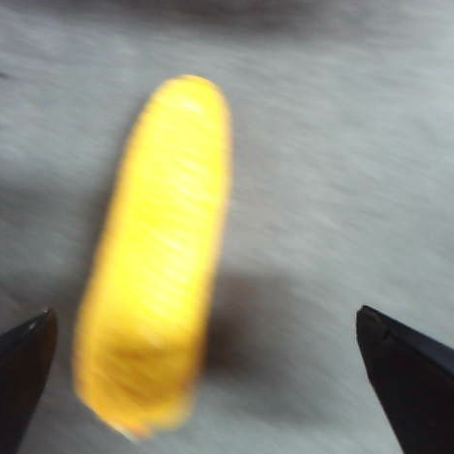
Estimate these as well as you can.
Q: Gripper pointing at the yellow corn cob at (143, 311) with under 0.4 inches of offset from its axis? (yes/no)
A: no
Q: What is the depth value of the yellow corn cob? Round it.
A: About 6 inches from the camera.
